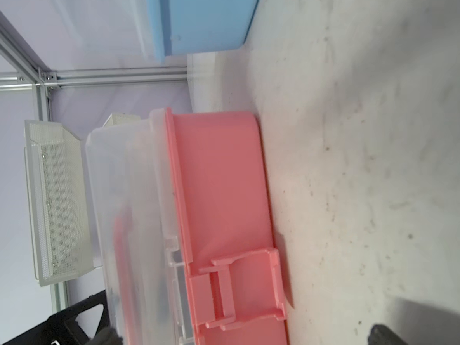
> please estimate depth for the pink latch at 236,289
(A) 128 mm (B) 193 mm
(B)
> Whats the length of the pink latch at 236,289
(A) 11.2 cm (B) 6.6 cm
(B)
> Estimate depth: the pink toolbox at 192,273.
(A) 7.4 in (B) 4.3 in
(A)
